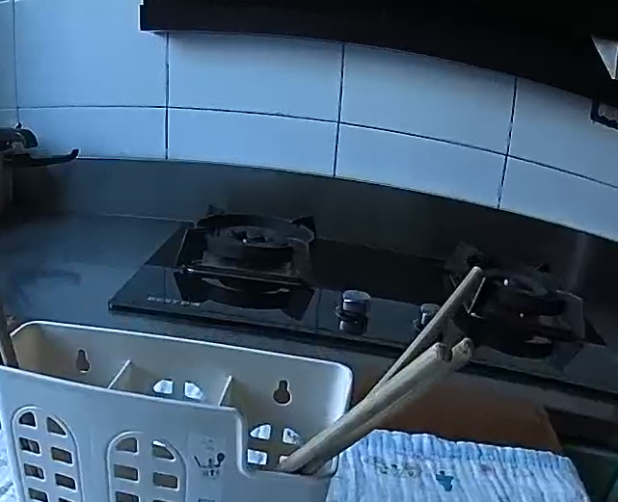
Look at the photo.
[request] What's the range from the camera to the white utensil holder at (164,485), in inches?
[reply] roughly 11.2 in
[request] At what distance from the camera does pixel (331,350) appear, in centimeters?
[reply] roughly 72.0 cm
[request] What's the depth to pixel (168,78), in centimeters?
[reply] roughly 111.6 cm
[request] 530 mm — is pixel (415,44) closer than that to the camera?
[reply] no
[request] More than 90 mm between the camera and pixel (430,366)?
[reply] yes
